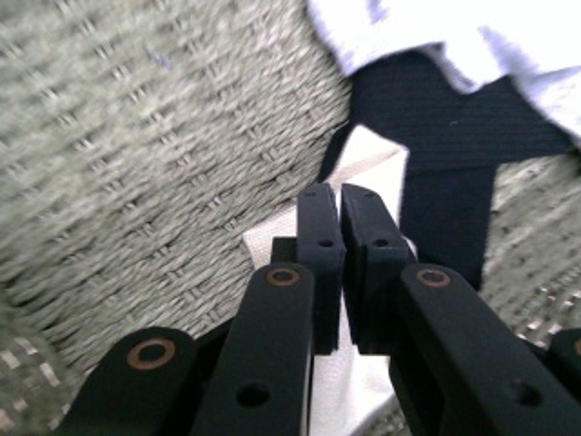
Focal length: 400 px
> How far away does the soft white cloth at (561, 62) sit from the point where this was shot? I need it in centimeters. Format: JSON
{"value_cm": 14.1}
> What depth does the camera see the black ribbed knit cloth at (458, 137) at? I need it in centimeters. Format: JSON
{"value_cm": 15.3}
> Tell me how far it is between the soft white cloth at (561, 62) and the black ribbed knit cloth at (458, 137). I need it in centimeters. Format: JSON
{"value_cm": 4.4}
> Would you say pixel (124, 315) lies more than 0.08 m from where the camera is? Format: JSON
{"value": true}
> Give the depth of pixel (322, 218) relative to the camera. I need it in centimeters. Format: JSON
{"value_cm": 9.7}
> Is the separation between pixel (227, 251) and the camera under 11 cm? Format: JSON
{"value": false}
